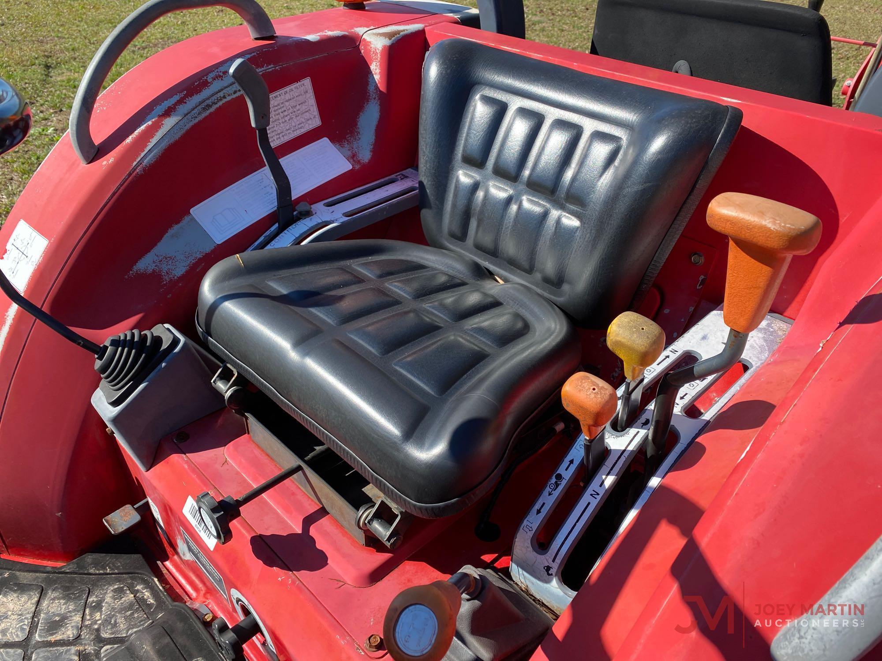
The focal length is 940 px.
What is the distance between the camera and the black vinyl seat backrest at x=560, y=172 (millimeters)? 1257mm
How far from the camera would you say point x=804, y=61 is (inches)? 63.9in
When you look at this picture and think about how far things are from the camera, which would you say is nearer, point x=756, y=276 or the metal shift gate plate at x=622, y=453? point x=756, y=276
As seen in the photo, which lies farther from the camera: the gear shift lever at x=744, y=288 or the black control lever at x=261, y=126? the black control lever
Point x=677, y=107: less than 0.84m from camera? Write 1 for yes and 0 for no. 0
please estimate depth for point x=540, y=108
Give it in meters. 1.282m
